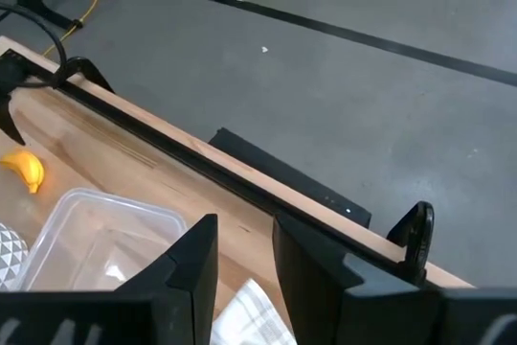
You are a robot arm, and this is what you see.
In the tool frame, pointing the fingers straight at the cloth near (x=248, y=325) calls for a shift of 2 cm right and 19 cm down.
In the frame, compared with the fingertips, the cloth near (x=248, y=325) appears lower.
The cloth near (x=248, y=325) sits 24 cm from the gripper's fingertips.
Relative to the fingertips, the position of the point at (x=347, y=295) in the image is lower.
